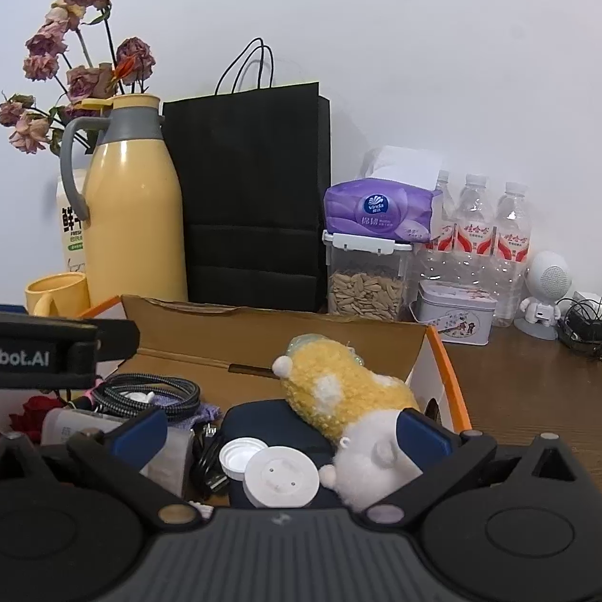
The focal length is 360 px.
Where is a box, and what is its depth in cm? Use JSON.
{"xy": [367, 269], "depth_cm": 42.8}
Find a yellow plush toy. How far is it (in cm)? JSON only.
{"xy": [328, 386], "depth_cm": 21.8}
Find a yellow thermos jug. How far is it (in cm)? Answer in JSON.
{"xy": [127, 207], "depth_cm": 36.3}
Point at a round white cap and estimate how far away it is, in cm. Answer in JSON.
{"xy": [280, 476], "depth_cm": 17.5}
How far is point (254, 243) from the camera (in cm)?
48.0
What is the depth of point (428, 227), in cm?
36.9
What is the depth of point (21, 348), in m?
0.08
